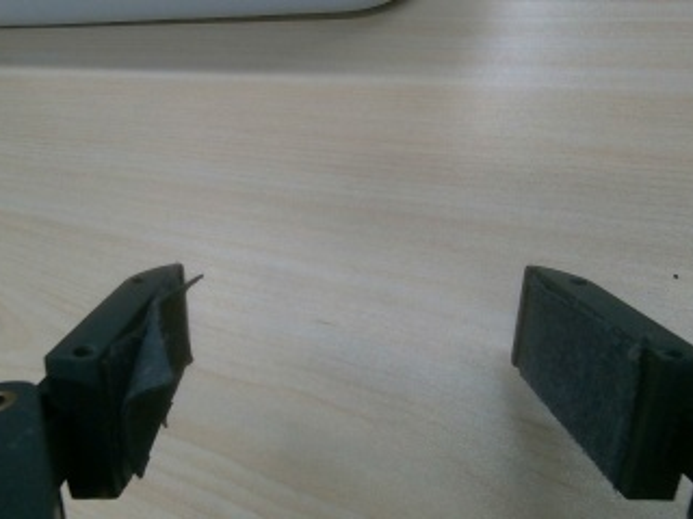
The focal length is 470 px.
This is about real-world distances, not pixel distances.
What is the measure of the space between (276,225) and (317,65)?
0.258 feet

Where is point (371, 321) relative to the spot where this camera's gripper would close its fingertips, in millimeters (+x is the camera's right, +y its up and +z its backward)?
(7, -12, -28)

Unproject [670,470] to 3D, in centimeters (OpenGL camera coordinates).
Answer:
(4.6, -3.0, -7.0)

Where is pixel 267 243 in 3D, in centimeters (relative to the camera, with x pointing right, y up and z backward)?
(-2.8, 0.6, -16.1)

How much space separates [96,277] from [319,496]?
0.113 m

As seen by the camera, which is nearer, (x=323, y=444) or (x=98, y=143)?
(x=323, y=444)

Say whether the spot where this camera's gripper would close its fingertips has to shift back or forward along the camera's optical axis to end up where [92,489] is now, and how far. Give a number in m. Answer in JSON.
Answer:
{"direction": "back", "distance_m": 0.048}

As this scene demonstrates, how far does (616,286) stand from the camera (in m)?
0.132

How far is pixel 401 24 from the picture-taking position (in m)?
0.198

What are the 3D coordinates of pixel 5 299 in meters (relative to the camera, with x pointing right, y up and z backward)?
(-0.134, -0.016, -0.174)

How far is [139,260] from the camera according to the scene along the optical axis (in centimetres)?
16.9

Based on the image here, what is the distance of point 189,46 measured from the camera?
8.79 inches

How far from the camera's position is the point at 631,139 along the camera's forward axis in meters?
0.152

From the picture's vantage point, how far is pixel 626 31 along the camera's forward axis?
0.565 feet

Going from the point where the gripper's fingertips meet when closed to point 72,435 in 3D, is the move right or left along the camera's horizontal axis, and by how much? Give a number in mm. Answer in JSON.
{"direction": "left", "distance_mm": 38}

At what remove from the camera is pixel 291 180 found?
0.172m

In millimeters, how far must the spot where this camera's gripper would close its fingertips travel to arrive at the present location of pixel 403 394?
38

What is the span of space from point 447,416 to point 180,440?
0.077 m

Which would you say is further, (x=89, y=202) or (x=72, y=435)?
(x=89, y=202)

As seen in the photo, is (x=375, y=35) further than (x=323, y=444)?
Yes

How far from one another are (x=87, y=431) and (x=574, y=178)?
145mm

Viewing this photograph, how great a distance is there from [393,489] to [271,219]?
94 mm

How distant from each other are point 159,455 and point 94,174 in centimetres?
12.6

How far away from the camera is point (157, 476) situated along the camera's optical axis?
5.17 inches

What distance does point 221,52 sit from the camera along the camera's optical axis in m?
0.215

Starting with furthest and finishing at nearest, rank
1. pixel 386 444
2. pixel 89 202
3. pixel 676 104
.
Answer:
pixel 89 202 → pixel 676 104 → pixel 386 444

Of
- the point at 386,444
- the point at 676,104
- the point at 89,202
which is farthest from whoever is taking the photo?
the point at 89,202
